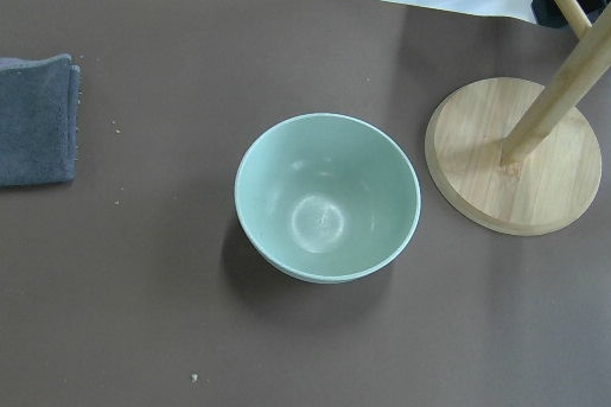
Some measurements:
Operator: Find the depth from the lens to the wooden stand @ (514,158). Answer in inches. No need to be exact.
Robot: 18
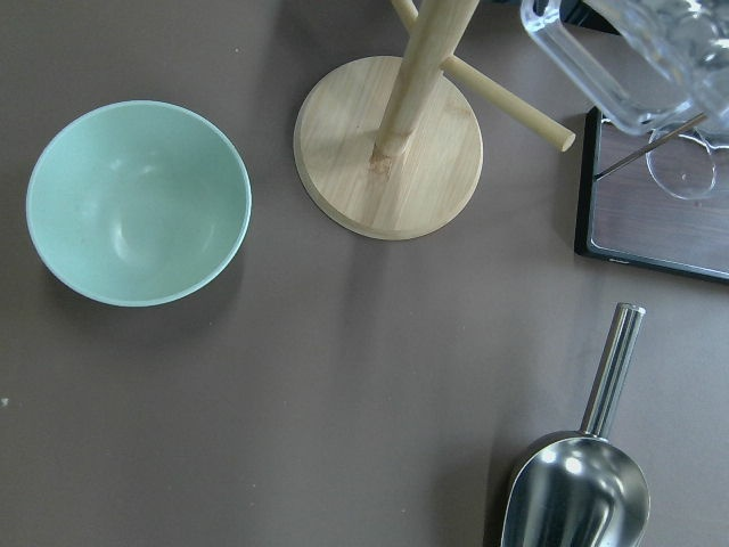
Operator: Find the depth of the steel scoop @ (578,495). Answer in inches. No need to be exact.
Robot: 14
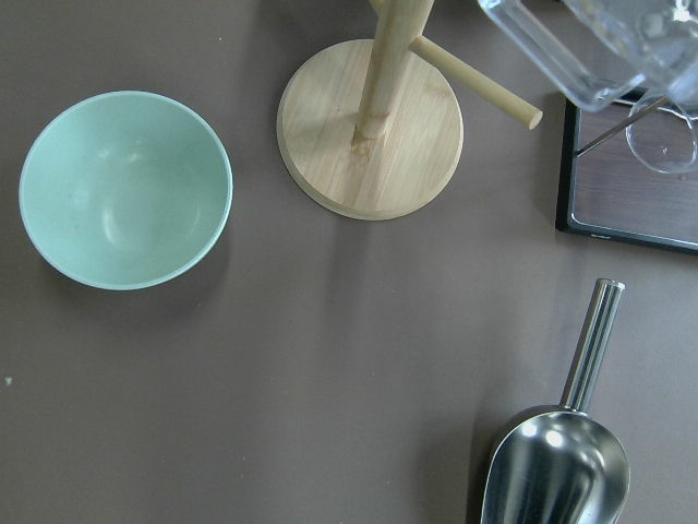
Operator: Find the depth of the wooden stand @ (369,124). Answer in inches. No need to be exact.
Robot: 15
